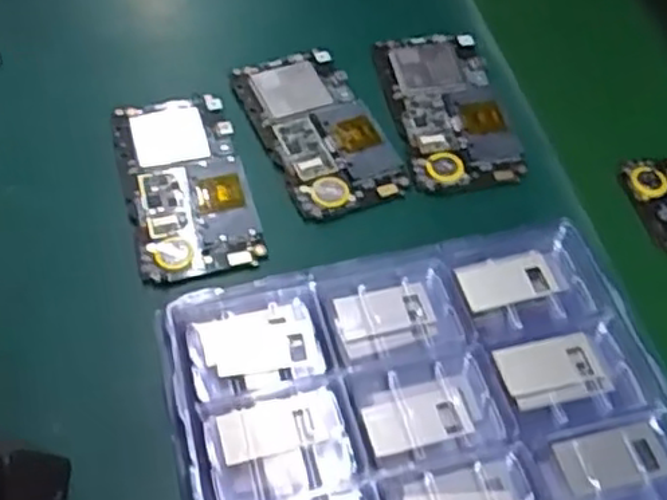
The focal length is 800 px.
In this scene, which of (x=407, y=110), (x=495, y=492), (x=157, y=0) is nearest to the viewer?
(x=495, y=492)

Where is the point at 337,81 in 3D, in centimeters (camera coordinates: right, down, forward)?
(0.2, -10.5, 50.2)

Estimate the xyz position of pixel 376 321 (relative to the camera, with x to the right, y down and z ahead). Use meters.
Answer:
(0.020, 0.033, 0.370)

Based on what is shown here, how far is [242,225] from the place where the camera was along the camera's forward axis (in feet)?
1.412

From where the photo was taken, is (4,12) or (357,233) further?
(4,12)

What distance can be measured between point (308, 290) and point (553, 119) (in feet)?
2.755

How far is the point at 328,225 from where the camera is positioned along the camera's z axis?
0.443m

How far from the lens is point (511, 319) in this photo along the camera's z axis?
36.7 centimetres

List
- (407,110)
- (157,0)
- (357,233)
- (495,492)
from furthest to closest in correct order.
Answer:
(157,0), (407,110), (357,233), (495,492)

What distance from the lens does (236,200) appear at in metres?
0.439

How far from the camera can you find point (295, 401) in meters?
0.342

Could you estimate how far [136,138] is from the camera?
467 millimetres

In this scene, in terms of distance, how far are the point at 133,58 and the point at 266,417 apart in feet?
0.907

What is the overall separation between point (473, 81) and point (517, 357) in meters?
0.217

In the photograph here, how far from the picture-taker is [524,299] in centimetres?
37.6

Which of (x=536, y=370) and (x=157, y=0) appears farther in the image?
(x=157, y=0)

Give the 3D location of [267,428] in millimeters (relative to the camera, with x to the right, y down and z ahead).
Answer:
(-28, 75, 336)

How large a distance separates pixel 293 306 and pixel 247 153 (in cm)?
12.8

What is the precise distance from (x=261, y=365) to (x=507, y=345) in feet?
0.360

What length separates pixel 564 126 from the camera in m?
1.118

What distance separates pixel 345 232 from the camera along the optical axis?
0.443 meters

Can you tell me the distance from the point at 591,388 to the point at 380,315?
0.097m
